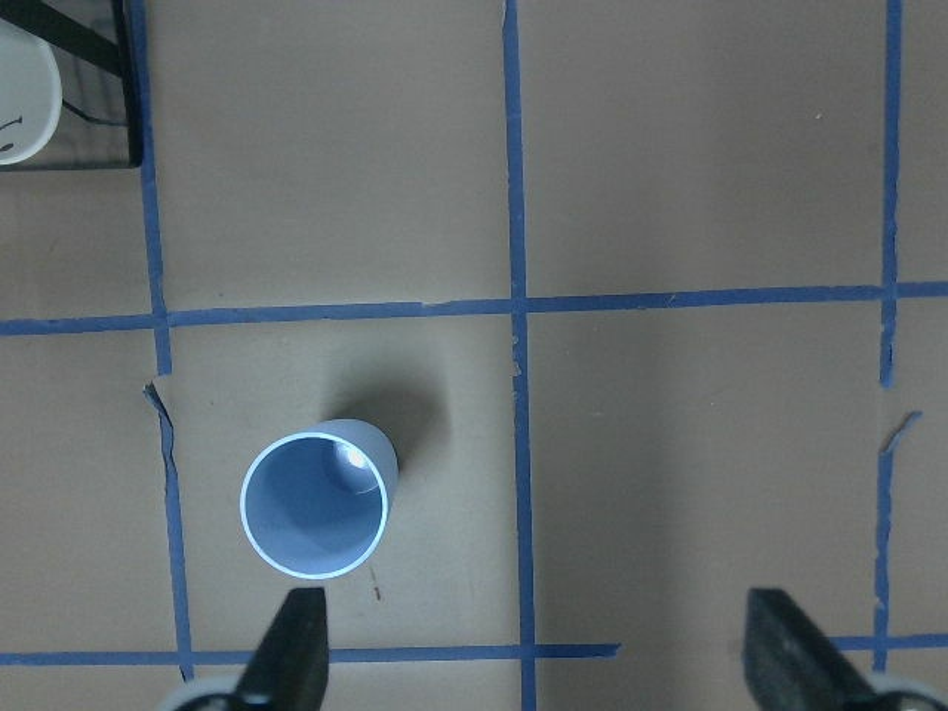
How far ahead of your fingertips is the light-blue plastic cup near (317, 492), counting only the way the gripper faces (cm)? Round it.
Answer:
Approx. 28 centimeters.
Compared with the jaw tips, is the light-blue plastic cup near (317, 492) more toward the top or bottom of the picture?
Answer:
Top.
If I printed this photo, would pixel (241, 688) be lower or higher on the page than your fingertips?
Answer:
Lower.
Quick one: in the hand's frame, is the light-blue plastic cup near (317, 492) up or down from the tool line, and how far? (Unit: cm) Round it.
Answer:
6 centimeters down.
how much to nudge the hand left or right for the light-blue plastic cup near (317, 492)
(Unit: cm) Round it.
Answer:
12 centimeters left.
